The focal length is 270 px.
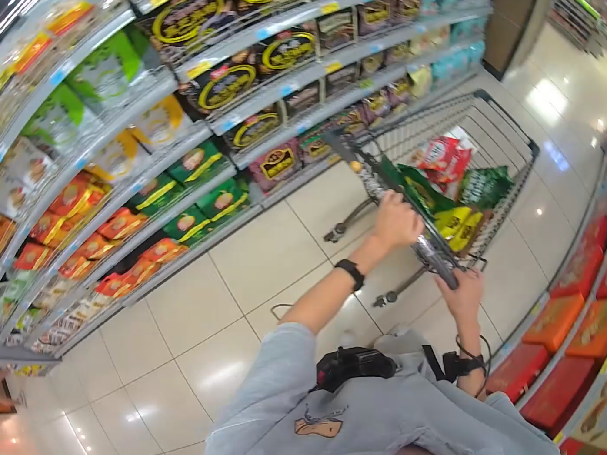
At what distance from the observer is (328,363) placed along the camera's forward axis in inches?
23.06

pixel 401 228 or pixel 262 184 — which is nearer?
pixel 401 228

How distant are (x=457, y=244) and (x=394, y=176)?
1.000 feet

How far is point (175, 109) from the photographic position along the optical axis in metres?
0.843

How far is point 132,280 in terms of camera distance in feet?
4.490

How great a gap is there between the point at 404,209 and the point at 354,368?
1.217 ft

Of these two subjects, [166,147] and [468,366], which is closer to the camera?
[468,366]

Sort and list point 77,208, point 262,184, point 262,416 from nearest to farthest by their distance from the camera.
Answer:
point 262,416 < point 77,208 < point 262,184

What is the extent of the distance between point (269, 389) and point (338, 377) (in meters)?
0.297

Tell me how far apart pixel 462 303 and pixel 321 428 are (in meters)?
0.386

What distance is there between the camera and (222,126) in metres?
0.996

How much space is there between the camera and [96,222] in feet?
3.193

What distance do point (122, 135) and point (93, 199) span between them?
1.043ft

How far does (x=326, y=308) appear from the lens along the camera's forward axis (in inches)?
17.39

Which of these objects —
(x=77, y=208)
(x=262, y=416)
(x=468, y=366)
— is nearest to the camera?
(x=262, y=416)

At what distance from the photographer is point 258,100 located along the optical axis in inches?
39.99

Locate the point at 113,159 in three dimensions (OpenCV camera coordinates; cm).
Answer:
(-76.4, -27.3, 85.9)

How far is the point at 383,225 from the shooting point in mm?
527

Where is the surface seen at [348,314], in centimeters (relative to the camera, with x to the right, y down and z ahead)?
(26.1, 49.4, 145.4)

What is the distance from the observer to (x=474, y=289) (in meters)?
0.462

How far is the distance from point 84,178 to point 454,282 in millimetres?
1267

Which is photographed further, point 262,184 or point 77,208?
point 262,184

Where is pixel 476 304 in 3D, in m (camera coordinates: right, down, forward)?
(0.362, 0.160, 0.456)
